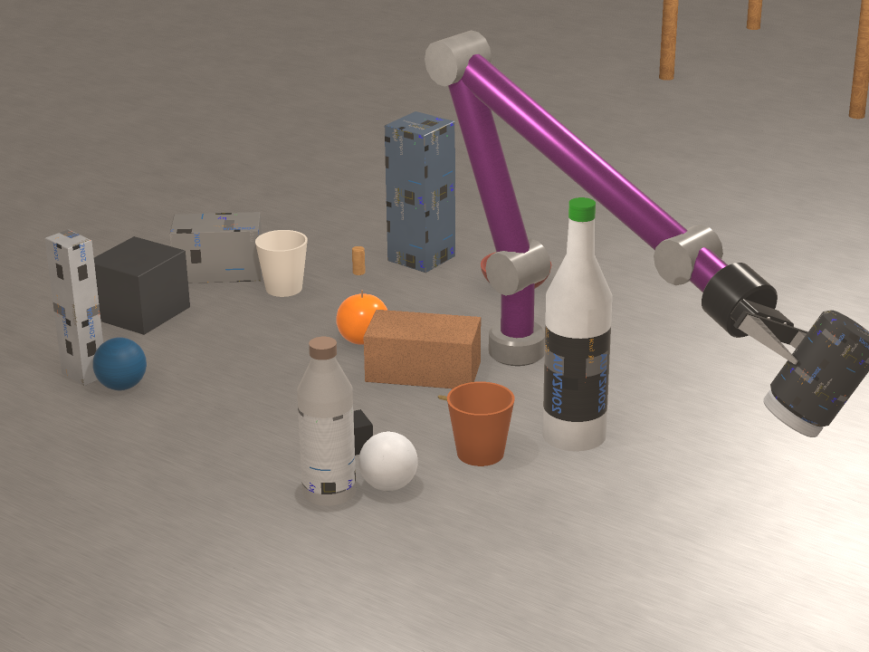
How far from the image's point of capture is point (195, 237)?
92.06 inches

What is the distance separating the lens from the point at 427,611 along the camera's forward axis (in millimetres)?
1684

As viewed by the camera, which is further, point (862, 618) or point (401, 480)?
point (401, 480)

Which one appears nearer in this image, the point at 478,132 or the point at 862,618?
the point at 862,618

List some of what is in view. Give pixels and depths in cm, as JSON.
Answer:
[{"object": "cup", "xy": [282, 261], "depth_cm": 229.5}, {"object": "cylinder", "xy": [358, 260], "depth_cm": 237.8}]

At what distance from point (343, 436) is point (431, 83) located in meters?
1.43

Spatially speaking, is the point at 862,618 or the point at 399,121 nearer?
the point at 862,618

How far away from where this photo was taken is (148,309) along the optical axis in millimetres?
2225

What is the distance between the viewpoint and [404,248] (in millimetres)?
2402

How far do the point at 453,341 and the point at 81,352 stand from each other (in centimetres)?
46.9

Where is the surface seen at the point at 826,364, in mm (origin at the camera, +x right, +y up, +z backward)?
(421, -41, -1782)

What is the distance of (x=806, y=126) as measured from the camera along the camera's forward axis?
2913 millimetres

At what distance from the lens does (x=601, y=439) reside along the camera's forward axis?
6.453 ft

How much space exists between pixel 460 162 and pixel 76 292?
2.963 feet

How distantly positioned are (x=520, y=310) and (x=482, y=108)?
0.860 ft

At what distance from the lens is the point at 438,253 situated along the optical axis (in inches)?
94.71

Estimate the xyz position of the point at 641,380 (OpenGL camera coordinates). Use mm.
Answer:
(262, -69, -2106)

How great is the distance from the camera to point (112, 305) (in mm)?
2239
